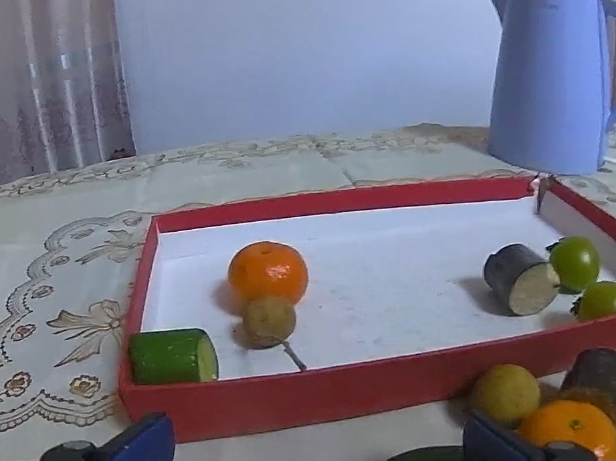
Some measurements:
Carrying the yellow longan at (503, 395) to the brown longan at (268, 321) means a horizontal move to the left in the frame.
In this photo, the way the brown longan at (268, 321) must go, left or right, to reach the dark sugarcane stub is right.
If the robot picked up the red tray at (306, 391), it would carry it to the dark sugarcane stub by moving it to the right in the frame.
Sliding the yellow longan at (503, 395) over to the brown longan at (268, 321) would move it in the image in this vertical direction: up.
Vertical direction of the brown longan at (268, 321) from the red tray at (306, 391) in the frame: up
